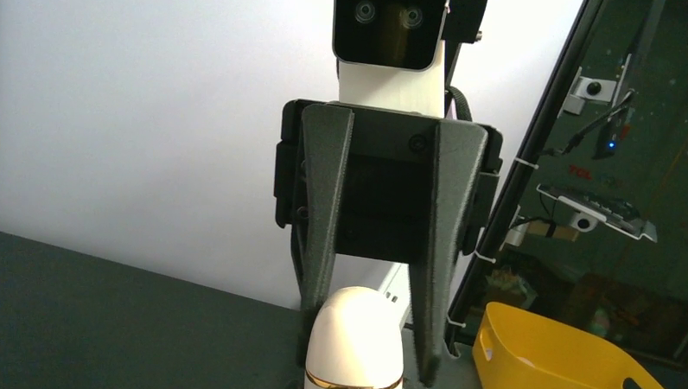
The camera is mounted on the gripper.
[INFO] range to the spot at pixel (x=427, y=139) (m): 0.157
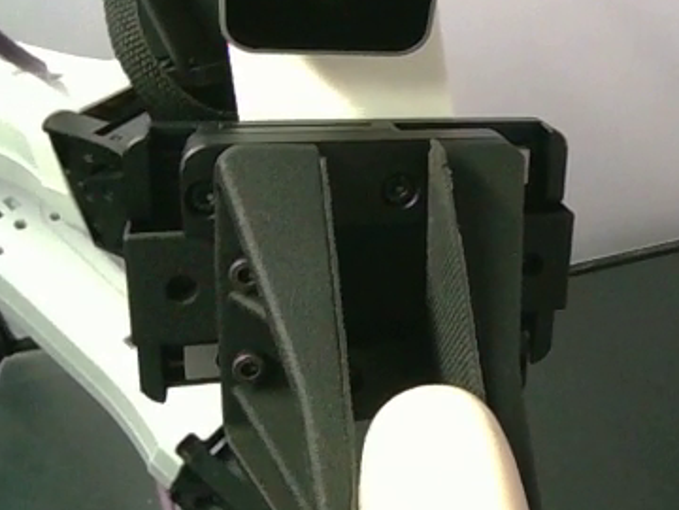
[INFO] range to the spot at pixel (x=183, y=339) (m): 0.193
